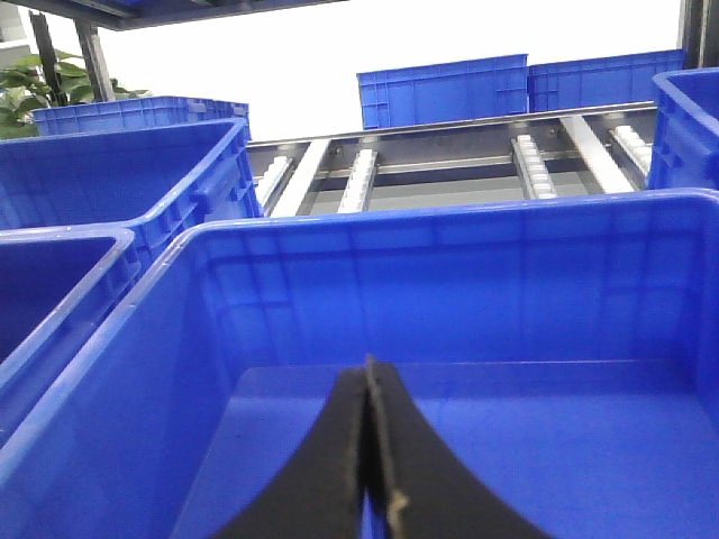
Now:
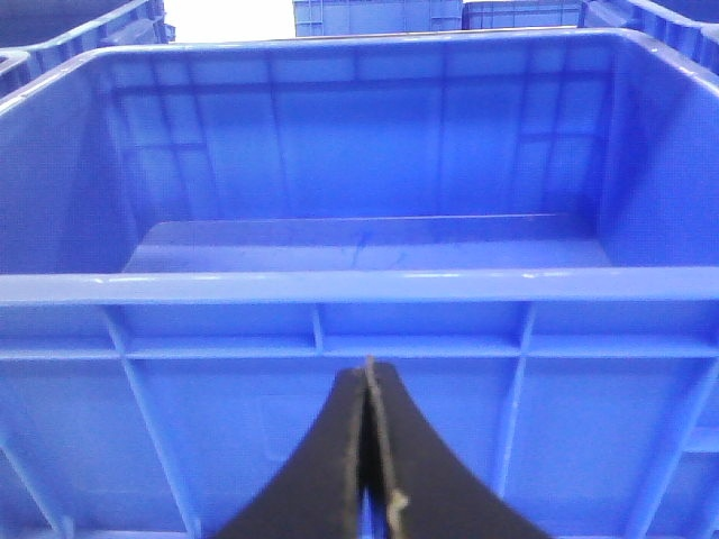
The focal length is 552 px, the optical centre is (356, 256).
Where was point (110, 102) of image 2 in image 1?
[206, 272]
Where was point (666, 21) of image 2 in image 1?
out of view
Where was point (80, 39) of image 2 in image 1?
[176, 203]
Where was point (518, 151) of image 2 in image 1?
[604, 302]
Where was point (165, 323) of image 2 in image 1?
out of view
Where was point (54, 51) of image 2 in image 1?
[154, 221]
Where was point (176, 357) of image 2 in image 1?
out of view
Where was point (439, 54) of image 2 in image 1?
[518, 220]
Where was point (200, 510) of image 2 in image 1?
out of view
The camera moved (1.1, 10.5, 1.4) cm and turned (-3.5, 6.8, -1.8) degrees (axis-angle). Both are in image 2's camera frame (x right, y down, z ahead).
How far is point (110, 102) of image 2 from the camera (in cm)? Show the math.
In image 1: (206, 272)
Lens distortion: small
With the camera's turn undone = (206, 272) rotated by (3.5, -6.8, 1.8) degrees = (133, 232)
Disparity in y = 232 - 102 = 130 px
Pixels from centre = 232 - 256 = -24 px
Depth = (focal length × move down - pixels from centre × move ahead) / disparity = (552 × 10.5 - (-24) × 1.4) / 130 = (5796 - (-33.6)) / 130 = 5829.6 / 130 = 44.8 cm
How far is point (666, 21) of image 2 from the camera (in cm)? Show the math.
In image 1: out of view, so can't triangulate
Depth ≈ 46.4 cm
